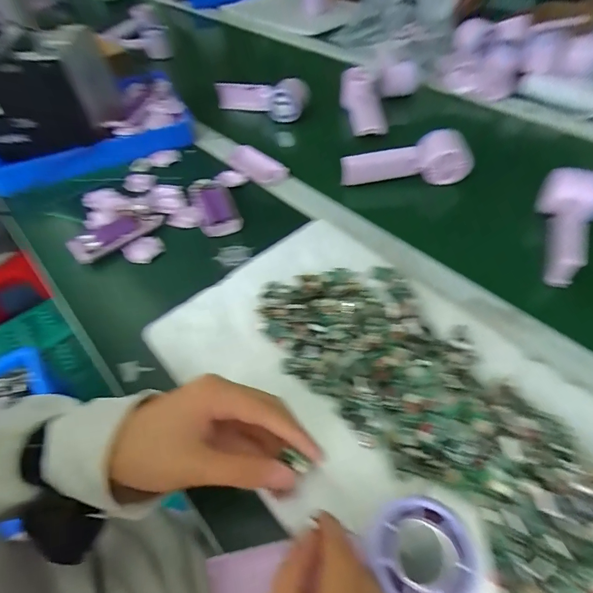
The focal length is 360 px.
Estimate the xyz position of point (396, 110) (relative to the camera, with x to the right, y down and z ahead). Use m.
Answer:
(0.180, -0.334, 0.648)

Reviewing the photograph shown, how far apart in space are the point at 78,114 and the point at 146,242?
255 millimetres

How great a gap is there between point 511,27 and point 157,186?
71.3 centimetres

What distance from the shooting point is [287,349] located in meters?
0.327

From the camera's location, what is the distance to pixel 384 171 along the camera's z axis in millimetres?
496

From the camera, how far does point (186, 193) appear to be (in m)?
0.495

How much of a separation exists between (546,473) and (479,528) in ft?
0.187

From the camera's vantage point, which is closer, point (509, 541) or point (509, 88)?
point (509, 541)

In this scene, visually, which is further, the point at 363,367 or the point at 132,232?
the point at 132,232

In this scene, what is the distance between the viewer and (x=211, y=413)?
239 mm

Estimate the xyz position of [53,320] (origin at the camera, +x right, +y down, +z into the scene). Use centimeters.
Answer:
(-54.4, 5.3, 80.5)

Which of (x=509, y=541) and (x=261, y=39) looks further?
(x=261, y=39)

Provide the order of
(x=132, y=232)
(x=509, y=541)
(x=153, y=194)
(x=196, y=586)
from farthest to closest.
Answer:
(x=153, y=194)
(x=132, y=232)
(x=196, y=586)
(x=509, y=541)

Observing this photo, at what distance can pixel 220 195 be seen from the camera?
493mm

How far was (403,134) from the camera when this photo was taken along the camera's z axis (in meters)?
0.685

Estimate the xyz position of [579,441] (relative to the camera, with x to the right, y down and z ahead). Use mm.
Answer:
(190, 97, 241)

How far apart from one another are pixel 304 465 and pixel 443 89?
69.5 centimetres

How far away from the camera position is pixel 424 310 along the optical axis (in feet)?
1.111

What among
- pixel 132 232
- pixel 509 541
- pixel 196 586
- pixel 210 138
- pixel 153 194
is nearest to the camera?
pixel 509 541

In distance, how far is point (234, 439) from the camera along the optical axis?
0.881ft

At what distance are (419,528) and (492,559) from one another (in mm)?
76

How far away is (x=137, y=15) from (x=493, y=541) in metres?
1.207

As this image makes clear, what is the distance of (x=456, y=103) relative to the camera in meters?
0.656
